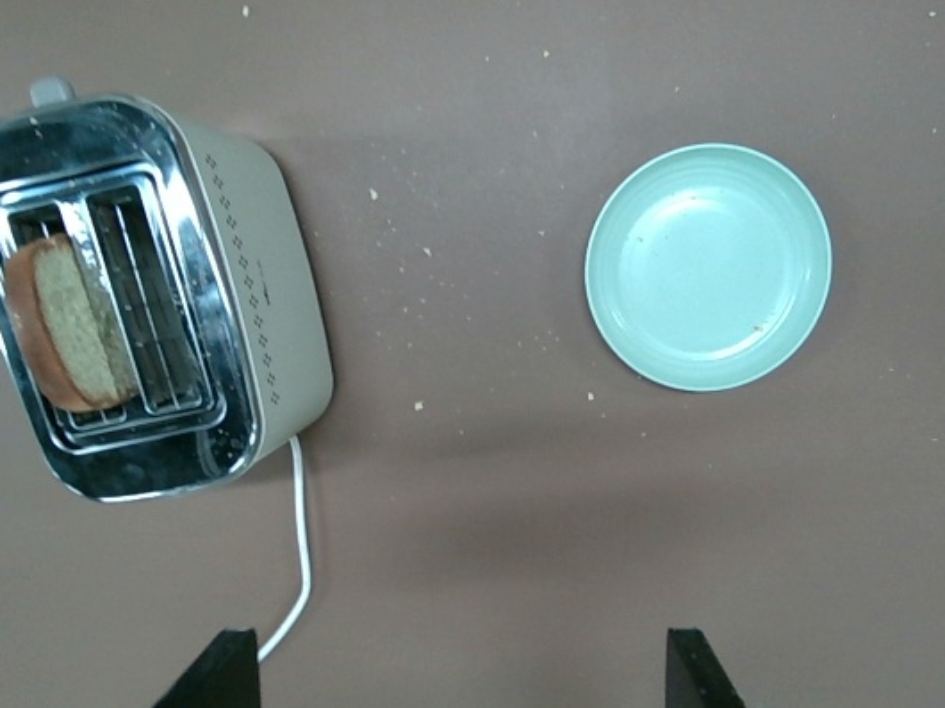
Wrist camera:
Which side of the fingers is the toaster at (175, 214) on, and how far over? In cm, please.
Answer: 18.9 centimeters to the left to line up with the toaster.
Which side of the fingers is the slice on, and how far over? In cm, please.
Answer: 24.0 centimeters to the left to line up with the slice.
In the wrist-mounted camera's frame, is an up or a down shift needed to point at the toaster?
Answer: Nudge it up.
